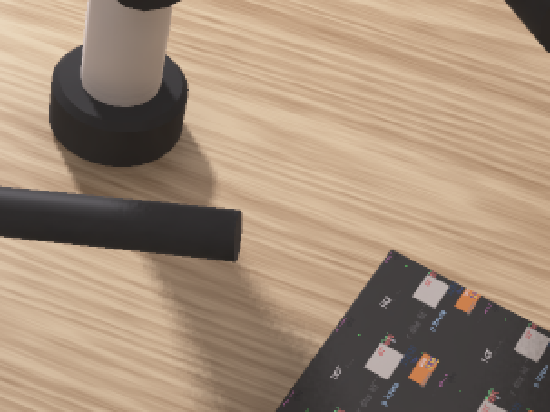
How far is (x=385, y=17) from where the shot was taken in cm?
92.7

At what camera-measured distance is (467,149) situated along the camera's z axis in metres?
0.854

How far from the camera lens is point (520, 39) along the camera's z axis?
93.3cm

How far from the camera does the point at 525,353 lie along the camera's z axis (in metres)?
0.671

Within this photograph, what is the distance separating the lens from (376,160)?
2.738 feet
